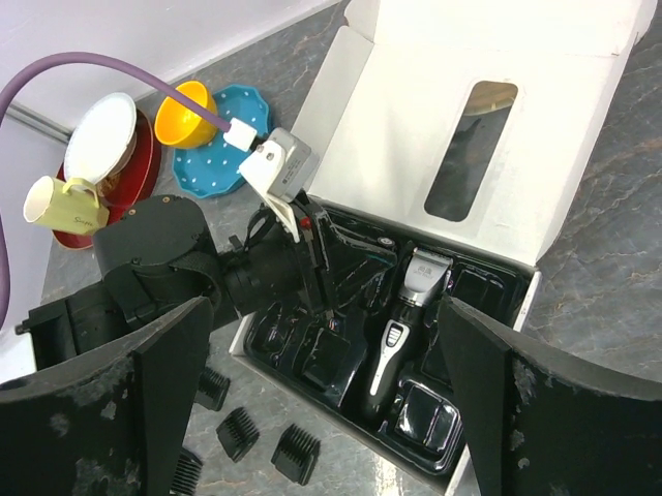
Which way is the box at (x=403, y=71) from the fingertips, left or right, and how far (millimetres)?

90 right

What lateral correction lines the TCP up with the black-and-silver clipper at (x=426, y=278) (millimetres)?

100 right

Estimate how much forward motion is left before the fingertips draw level with the black-and-silver clipper at (x=426, y=278). [millimetres]

158

How far is the box at (x=403, y=71) beyond where the jaws currently end, along the gripper axis (millimetres)?

373

